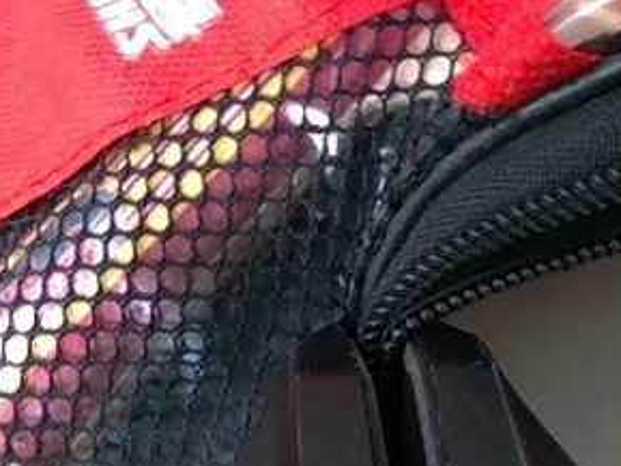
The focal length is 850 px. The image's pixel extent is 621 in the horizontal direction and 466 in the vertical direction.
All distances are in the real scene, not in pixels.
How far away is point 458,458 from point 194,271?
0.160 ft

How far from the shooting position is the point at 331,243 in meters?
0.100

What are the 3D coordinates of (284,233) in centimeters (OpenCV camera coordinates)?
(-0.3, 0.0, 10.3)

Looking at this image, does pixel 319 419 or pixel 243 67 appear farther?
pixel 243 67

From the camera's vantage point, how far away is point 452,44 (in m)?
0.098

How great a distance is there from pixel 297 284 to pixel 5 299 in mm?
48

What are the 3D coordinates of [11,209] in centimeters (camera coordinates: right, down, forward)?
(-4.4, -0.3, 12.5)

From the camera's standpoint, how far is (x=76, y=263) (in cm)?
11.6

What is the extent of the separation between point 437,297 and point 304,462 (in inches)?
0.90

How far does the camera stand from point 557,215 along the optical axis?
7.7cm

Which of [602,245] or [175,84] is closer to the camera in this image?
[602,245]

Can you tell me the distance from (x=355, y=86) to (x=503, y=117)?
0.021m

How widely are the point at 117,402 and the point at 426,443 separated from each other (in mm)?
51

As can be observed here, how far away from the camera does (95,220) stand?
0.117 metres

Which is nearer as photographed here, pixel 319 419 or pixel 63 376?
pixel 319 419

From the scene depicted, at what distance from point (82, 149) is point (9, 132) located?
0.57 inches

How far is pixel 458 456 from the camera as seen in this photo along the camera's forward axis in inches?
2.76

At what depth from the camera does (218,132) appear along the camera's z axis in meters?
0.111

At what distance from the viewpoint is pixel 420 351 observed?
7.9cm

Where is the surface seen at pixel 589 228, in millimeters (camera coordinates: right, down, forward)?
(27, 0, 82)

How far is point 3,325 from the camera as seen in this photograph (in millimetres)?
121
